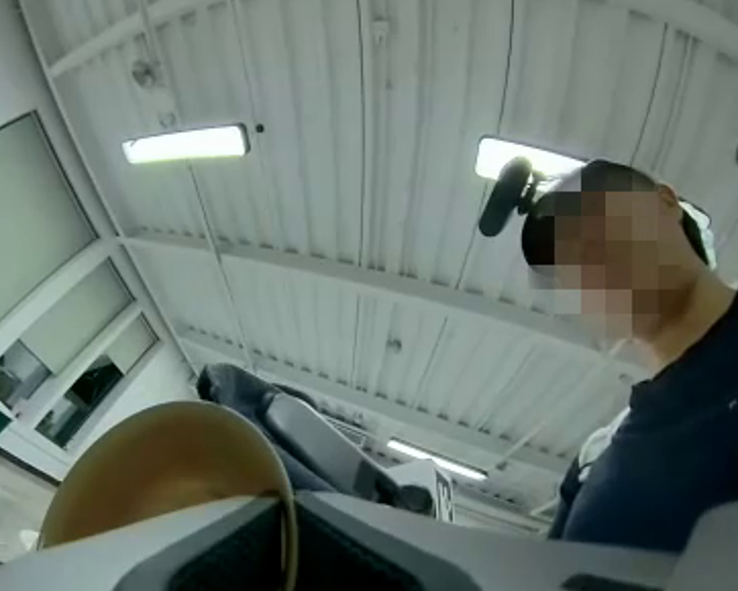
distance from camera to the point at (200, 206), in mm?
Approximately 2161 millimeters.
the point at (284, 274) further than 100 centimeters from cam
Yes.
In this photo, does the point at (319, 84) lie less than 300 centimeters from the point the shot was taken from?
Yes.
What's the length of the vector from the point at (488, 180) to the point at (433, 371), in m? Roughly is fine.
Approximately 1.79 meters.
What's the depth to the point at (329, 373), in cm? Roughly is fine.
Approximately 354 centimeters.
